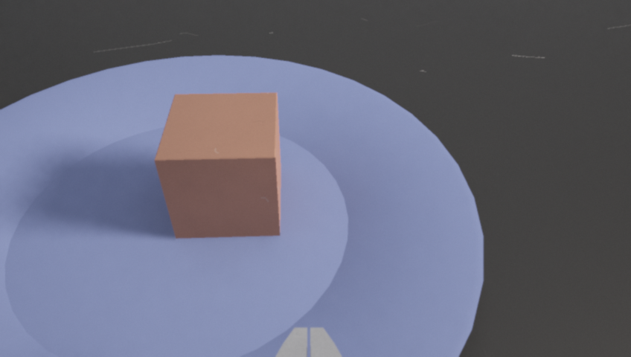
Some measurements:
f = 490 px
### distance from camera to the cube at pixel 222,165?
Approx. 6.6 inches.

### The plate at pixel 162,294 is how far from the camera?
Approx. 6.8 inches.

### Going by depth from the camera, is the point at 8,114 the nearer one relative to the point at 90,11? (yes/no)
Yes.

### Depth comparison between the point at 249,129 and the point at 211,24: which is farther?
The point at 211,24.

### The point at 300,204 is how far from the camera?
Approx. 8.2 inches.

